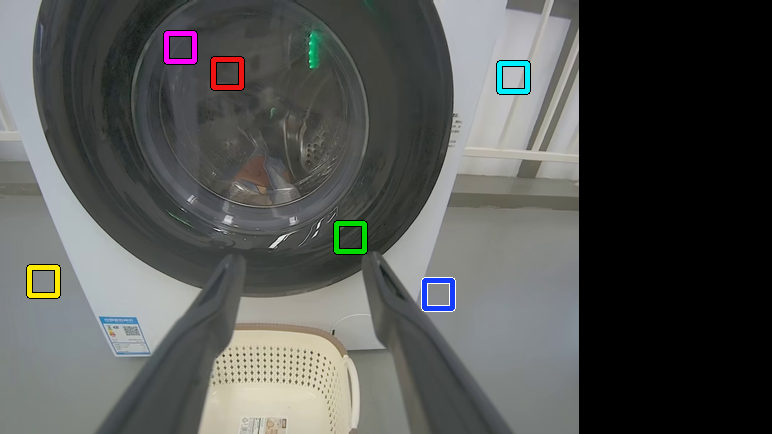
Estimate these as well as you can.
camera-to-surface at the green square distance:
38.5 centimeters.
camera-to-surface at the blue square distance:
71.2 centimeters.
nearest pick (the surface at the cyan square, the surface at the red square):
The surface at the red square.
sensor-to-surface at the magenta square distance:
31.9 centimeters.
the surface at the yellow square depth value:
74.5 centimeters.
